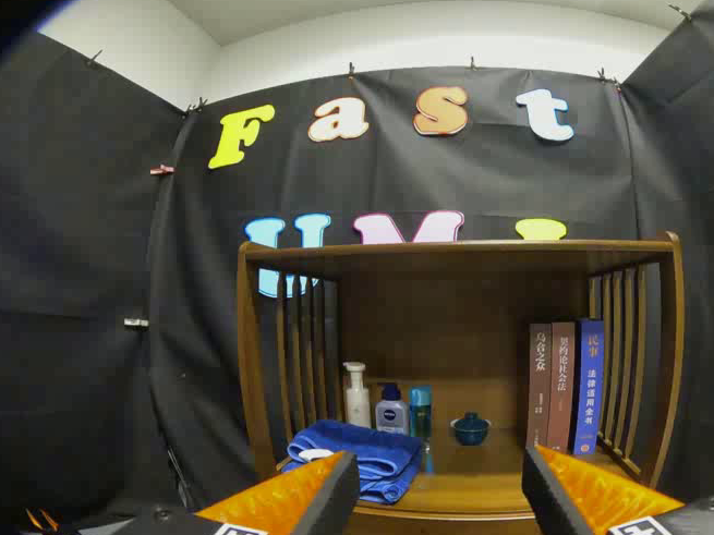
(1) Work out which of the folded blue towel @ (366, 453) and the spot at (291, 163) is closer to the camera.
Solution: The folded blue towel @ (366, 453) is in front.
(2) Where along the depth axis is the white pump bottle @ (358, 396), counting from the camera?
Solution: 0.61m, roughly.
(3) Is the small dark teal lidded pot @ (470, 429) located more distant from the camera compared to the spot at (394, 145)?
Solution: No.
